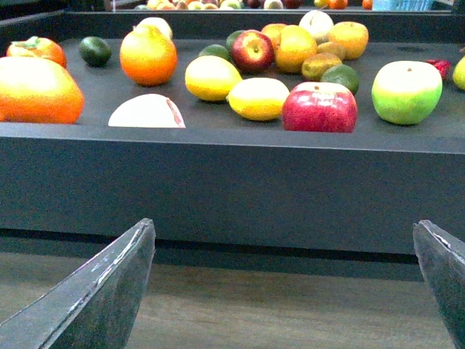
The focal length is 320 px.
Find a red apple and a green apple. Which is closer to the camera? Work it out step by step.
Red apple: pixel (320, 107), depth ≈ 31.0 cm
Green apple: pixel (406, 91), depth ≈ 36.7 cm
Compare the depths: 31.0 < 36.7
Answer: red apple
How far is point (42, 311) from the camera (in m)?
0.062
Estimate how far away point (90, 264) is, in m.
0.076
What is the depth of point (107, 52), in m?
0.655
